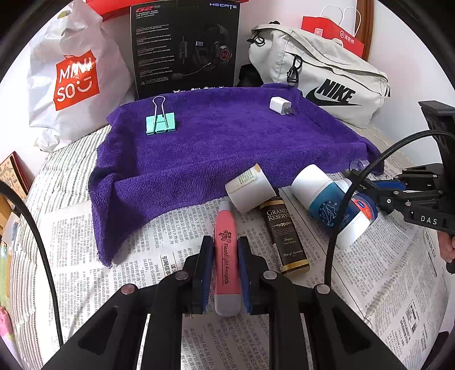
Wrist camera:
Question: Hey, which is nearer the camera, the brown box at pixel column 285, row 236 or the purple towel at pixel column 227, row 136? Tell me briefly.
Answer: Should be the brown box.

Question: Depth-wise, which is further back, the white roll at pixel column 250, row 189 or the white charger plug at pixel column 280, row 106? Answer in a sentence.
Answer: The white charger plug is more distant.

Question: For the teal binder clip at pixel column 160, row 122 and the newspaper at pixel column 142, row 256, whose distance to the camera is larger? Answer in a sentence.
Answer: The teal binder clip is further away.

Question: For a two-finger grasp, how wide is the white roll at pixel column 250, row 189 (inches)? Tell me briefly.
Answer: 1.2 inches

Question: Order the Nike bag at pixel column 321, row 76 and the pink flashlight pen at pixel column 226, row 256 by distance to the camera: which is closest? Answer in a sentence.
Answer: I'd say the pink flashlight pen.

